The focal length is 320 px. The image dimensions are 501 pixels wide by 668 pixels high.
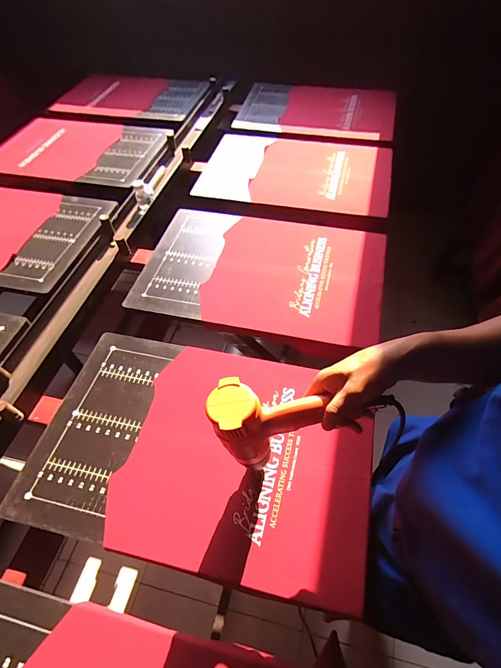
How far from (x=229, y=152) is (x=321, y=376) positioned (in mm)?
1274

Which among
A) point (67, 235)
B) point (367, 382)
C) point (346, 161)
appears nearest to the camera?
point (367, 382)

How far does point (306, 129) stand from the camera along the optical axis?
4.646 ft

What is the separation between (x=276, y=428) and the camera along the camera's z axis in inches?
15.64

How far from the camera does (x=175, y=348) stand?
2.366 feet

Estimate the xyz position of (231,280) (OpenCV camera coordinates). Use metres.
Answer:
(-0.046, -0.120, 0.844)

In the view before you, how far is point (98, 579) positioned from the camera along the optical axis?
3.614 ft

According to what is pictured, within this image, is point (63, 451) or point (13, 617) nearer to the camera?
point (13, 617)

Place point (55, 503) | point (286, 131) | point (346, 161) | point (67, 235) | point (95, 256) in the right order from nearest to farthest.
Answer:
point (55, 503), point (95, 256), point (67, 235), point (346, 161), point (286, 131)

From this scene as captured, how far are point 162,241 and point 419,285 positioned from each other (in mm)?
1677

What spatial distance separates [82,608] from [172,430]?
0.959 feet

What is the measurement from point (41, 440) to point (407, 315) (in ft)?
6.854

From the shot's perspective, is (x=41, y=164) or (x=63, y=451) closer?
(x=63, y=451)

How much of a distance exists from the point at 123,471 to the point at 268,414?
32.6 cm

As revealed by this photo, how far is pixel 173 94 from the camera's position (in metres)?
1.638

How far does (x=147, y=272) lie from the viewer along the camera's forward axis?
88.9 cm

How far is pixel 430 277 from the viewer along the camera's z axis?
6.562 feet

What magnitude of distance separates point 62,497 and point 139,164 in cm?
120.5

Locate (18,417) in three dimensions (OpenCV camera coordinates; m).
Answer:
(-0.437, 0.166, 0.605)

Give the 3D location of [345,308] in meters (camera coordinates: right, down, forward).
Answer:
(0.224, -0.048, 0.777)

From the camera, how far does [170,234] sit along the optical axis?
97.2cm

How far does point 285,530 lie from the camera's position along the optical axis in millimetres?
473

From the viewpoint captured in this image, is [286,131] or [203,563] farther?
[286,131]
